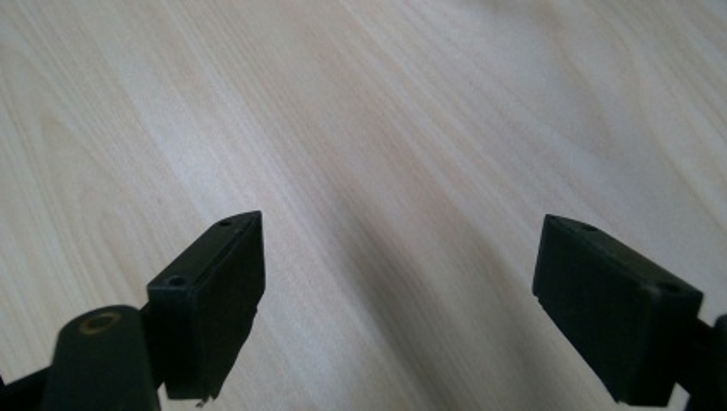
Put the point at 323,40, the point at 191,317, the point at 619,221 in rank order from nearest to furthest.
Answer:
1. the point at 191,317
2. the point at 619,221
3. the point at 323,40

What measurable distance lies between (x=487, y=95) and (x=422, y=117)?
0.93 inches

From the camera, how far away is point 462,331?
4.93 inches

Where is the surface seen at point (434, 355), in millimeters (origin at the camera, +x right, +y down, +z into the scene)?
(25, 51, 126)

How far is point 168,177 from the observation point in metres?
0.147

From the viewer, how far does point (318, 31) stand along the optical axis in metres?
0.142

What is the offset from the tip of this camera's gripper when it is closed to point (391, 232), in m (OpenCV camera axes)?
(0.001, 0.001, 0.019)

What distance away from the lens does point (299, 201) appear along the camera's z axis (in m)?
0.138

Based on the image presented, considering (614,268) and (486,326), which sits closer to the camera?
(614,268)

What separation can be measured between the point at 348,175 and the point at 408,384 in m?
0.076

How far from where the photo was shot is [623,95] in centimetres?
12.3

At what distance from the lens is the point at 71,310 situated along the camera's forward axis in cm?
14.9

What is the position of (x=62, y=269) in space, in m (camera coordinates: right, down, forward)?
(-0.123, 0.026, 0.151)

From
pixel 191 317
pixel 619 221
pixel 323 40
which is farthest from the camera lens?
pixel 323 40

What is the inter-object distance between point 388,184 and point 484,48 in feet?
0.193

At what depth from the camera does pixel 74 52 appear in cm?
15.9

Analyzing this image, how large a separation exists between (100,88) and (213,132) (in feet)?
0.186

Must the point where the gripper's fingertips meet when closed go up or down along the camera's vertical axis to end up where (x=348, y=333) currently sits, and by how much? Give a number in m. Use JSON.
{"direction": "down", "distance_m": 0.036}

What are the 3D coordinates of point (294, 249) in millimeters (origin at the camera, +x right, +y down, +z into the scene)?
(-25, 16, 137)

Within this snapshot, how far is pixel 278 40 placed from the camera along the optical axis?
0.144 m

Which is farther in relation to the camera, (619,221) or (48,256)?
(48,256)

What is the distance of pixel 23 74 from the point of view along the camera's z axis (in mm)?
162

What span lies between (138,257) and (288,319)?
2.62 inches

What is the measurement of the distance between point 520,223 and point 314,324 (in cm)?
8.0

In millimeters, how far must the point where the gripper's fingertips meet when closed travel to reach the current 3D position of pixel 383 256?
21

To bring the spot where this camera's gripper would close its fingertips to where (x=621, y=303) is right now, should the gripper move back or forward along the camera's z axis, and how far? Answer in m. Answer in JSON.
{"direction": "back", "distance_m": 0.046}
